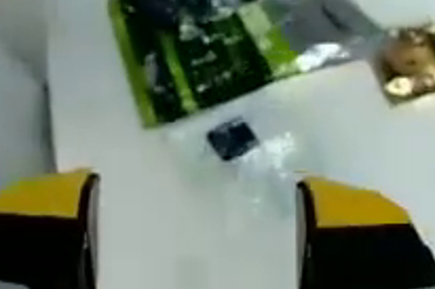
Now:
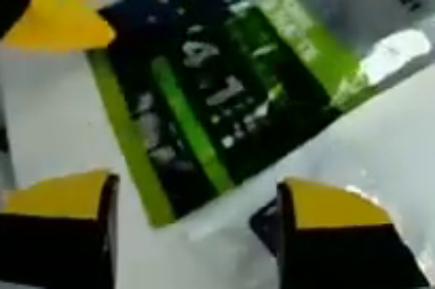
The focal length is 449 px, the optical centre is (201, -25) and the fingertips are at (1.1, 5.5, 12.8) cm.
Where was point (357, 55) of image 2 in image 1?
[296, 52]
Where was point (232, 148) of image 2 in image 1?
[203, 92]
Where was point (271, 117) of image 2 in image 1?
[233, 79]
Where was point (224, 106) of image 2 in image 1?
[203, 66]
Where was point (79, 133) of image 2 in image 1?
[99, 66]
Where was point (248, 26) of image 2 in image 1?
[227, 23]
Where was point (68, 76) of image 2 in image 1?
[93, 28]
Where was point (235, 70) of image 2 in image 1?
[213, 47]
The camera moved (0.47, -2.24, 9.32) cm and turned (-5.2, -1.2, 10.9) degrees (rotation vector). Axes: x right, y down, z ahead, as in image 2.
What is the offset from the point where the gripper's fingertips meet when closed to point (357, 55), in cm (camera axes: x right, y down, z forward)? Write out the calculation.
In image 1: (296, 52)
Lens distortion: large, but it mostly cancels out here
With the camera's turn undone = (296, 52) rotated by (5.2, 1.2, -10.9) degrees = (314, -9)
Shift in y = -9 - 55 = -64 px
Pixels from centre = -9 - (-25) = 16 px
Depth = (focal length * move down - pixels from centre * move ahead) / shift = (449 * (-2.24) - 16 * 9.32) / (-64) = (-1005.76 - 149.12) / (-64) = -1154.88 / (-64) = 18.0 cm
Right of the camera ≈ 6.6 cm
Down from the camera ≈ 3.4 cm
Offset = (right, down, depth) - fingertips = (6.6, 3.4, 18.0) - (1.1, 5.5, 12.8) = (5.5, -2.1, 5.2) cm
Is that point where the fingertips would close? no
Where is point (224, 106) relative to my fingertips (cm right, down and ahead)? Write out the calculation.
In image 1: (203, 66)
Lens distortion: small
With the camera's turn undone = (203, 66) rotated by (5.2, 1.2, -10.9) degrees = (225, 22)
Shift in y = 22 - 106 = -84 px
Pixels from centre = 22 - (-25) = 47 px
Depth = (focal length * move down - pixels from centre * move ahead) / shift = (449 * (-2.24) - 47 * 9.32) / (-84) = (-1005.76 - 438.04) / (-84) = -1443.8 / (-84) = 17.2 cm
Right of the camera ≈ 0.9 cm
Down from the camera ≈ 5.2 cm
Offset = (right, down, depth) - fingertips = (0.9, 5.2, 17.2) - (1.1, 5.5, 12.8) = (-0.2, -0.3, 4.4) cm
Is that point where the fingertips would close? no
